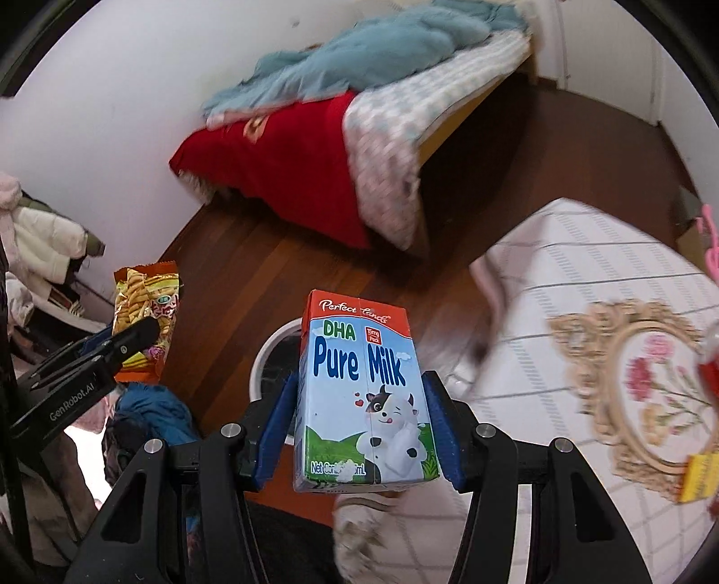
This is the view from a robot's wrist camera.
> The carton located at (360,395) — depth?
9.7cm
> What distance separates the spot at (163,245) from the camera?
141.8cm
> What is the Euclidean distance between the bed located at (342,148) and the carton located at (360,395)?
60.0cm
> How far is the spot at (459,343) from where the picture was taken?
68.1cm
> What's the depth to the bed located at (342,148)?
55.5cm
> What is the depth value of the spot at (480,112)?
118.7cm
